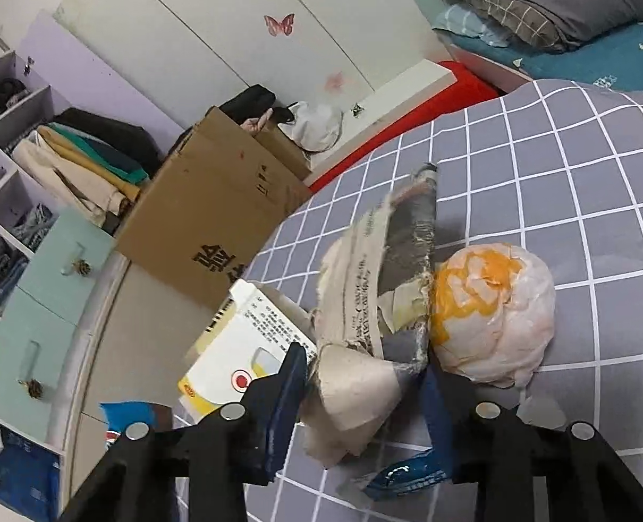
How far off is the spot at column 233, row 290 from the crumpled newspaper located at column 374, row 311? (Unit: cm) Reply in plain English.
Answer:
Measured point to point, the crumpled newspaper located at column 374, row 311 and the spot at column 233, row 290 are 9.5 cm apart.
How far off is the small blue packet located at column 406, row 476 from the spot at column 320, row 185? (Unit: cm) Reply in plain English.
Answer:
Measured point to point, the spot at column 320, row 185 and the small blue packet located at column 406, row 476 are 114.8 cm apart.
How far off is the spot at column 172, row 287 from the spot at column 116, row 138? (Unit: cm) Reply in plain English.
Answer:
Measured point to point, the spot at column 116, row 138 and the spot at column 172, row 287 are 63.0 cm apart.
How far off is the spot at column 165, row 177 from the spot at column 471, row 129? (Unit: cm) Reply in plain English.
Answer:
Measured point to point, the spot at column 471, row 129 and the spot at column 165, row 177 are 72.4 cm apart.
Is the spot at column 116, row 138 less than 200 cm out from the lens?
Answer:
yes
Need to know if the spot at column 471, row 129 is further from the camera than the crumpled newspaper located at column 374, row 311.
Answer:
yes
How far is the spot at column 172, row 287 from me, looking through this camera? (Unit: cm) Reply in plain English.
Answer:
The z-distance from the camera to the spot at column 172, row 287 is 103.2 cm.
